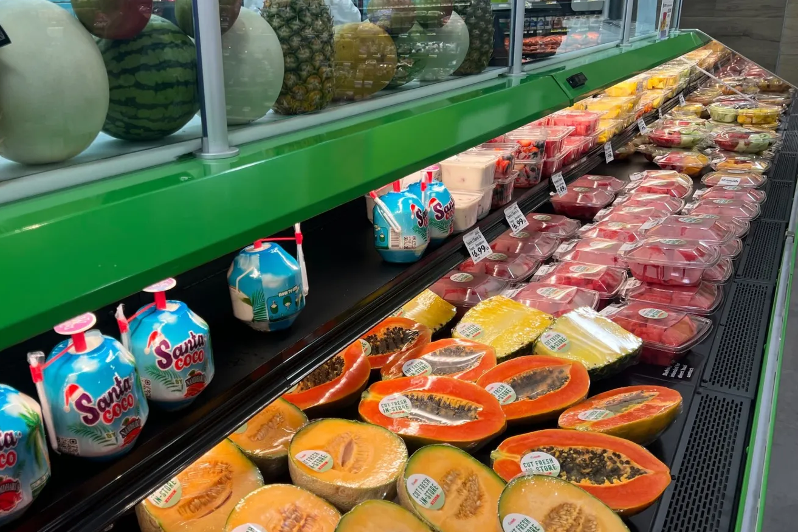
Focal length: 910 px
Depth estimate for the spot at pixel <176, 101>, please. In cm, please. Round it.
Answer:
86 cm
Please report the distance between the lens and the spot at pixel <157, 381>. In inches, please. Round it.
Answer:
37 in
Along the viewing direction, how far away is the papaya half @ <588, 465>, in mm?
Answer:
1142 mm
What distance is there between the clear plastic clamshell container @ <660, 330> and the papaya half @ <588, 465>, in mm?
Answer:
441 mm
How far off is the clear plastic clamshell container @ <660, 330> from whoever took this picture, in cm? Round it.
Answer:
150 cm
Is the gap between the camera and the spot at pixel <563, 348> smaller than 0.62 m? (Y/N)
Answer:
N
